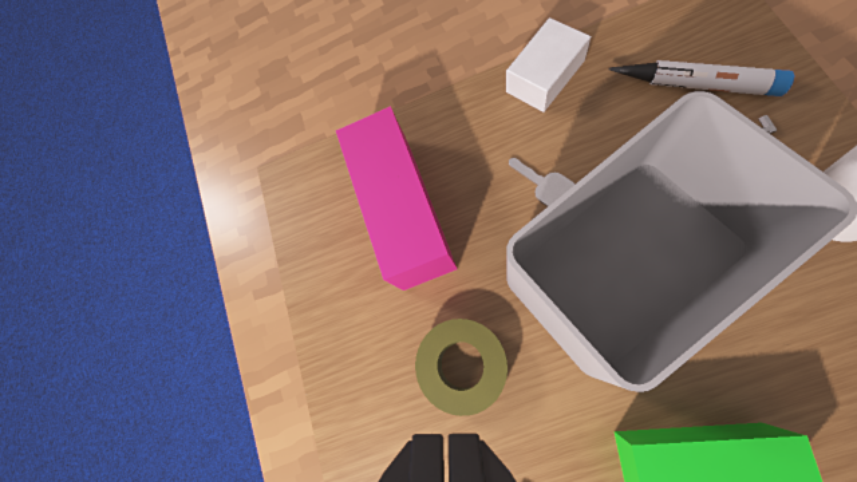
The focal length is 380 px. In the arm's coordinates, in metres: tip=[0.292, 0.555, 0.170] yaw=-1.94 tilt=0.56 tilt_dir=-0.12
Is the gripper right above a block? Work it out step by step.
Block: pixel (717, 454)
Going straight down, the gripper lands at: (482, 388)
Gap right in the picture ~ 0.126 m
Gap up in the picture ~ -0.031 m
Picture right, in the arm's axes = (cos(yaw), sin(yaw)) = (cos(-1.94), sin(-1.94)) = (-0.361, -0.933)
Picture up, in the arm's axes = (-sin(yaw), cos(yaw)) = (0.933, -0.361)
Move = gap right * picture right + gap up * picture up = 0.126 * (-0.361, -0.933) + (-0.031) * (0.933, -0.361) = (-0.074, -0.106) m
New position = tip + move = (0.292, 0.555) + (-0.074, -0.106) = (0.218, 0.449) m
Distance to move = sqrt((-0.074)**2 + (-0.106)**2) = 0.129 m
Lined up (within 0.02 m)? 0.129 >= 0.02, so no
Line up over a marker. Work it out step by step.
Marker: pixel (711, 76)
Going straight down, the gripper lands at: (482, 388)
Gap right in the picture ~ 0.181 m
Gap up in the picture ~ 0.217 m
Picture right, in the arm's axes = (cos(yaw), sin(yaw)) = (cos(-1.94), sin(-1.94)) = (-0.361, -0.933)
Picture up, in the arm's axes = (-sin(yaw), cos(yaw)) = (0.933, -0.361)
Move = gap right * picture right + gap up * picture up = 0.181 * (-0.361, -0.933) + 0.217 * (0.933, -0.361) = (0.137, -0.247) m
New position = tip + move = (0.292, 0.555) + (0.137, -0.247) = (0.429, 0.308) m
Distance to move = sqrt(0.137**2 + (-0.247)**2) = 0.282 m
Lined up to begin with (within 0.02 m)? 0.282 >= 0.02, so no
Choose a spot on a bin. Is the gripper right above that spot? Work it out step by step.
Bin: pixel (672, 241)
Going straight down, the gripper lands at: (482, 388)
Gap right in the picture ~ 0.139 m
Gap up in the picture ~ 0.096 m
Picture right, in the arm's axes = (cos(yaw), sin(yaw)) = (cos(-1.94), sin(-1.94)) = (-0.361, -0.933)
Picture up, in the arm's axes = (-sin(yaw), cos(yaw)) = (0.933, -0.361)
Move = gap right * picture right + gap up * picture up = 0.139 * (-0.361, -0.933) + 0.096 * (0.933, -0.361) = (0.039, -0.164) m
New position = tip + move = (0.292, 0.555) + (0.039, -0.164) = (0.331, 0.391) m
Distance to move = sqrt(0.039**2 + (-0.164)**2) = 0.169 m
Lined up (within 0.02 m)? 0.169 >= 0.02, so no
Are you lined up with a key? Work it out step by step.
Key: pixel (544, 185)
Going straight down, the gripper lands at: (482, 388)
Gap right in the picture ~ 0.056 m
Gap up in the picture ~ 0.148 m
Picture right, in the arm's axes = (cos(yaw), sin(yaw)) = (cos(-1.94), sin(-1.94)) = (-0.361, -0.933)
Picture up, in the arm's axes = (-sin(yaw), cos(yaw)) = (0.933, -0.361)
Move = gap right * picture right + gap up * picture up = 0.056 * (-0.361, -0.933) + 0.148 * (0.933, -0.361) = (0.118, -0.106) m
New position = tip + move = (0.292, 0.555) + (0.118, -0.106) = (0.410, 0.449) m
Distance to move = sqrt(0.118**2 + (-0.106)**2) = 0.159 m
Lined up (within 0.02 m)? 0.159 >= 0.02, so no
